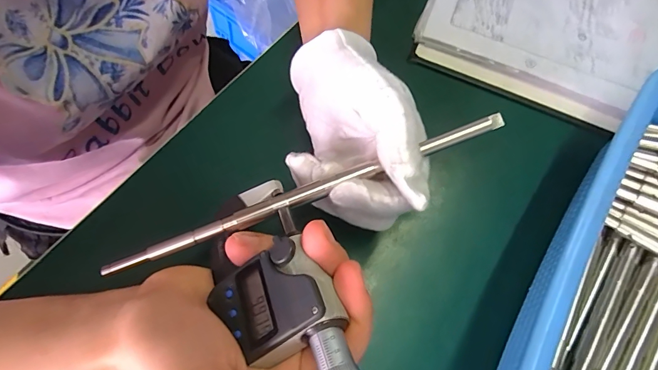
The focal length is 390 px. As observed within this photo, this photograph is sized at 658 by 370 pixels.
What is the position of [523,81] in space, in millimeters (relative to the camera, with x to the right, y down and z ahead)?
(152, -81, 308)

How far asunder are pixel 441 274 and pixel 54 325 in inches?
8.56

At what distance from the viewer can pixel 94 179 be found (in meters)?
0.352

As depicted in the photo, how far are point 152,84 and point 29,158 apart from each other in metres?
0.121

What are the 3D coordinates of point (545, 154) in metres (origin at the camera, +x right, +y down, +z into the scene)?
(0.157, -0.022, 0.285)

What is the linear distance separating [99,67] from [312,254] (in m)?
0.189

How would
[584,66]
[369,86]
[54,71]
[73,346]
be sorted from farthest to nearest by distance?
[584,66] > [54,71] > [369,86] > [73,346]

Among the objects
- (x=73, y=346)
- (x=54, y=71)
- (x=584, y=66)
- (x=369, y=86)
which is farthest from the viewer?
(x=584, y=66)

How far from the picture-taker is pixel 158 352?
0.446 feet

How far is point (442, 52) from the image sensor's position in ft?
1.029

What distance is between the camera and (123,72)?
257mm

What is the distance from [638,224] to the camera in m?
0.240

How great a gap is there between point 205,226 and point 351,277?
0.081m

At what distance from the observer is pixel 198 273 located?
7.48 inches

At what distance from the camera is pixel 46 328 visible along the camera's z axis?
160mm

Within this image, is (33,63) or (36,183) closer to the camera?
(33,63)

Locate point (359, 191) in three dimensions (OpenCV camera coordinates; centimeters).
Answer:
(1.4, 0.3, 18.6)

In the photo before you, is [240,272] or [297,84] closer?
[240,272]

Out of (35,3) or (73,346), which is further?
(35,3)

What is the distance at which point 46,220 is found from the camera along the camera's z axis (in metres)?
0.365

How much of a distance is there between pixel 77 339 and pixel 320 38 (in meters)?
0.190

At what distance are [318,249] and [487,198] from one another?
0.163 meters

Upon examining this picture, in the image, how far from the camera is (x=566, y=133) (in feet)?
0.970
